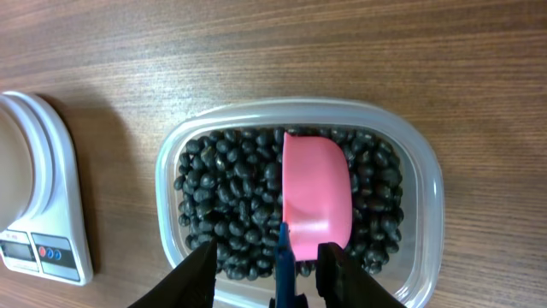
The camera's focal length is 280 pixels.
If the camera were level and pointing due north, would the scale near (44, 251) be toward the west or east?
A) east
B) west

B

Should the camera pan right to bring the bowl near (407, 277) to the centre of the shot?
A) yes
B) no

A

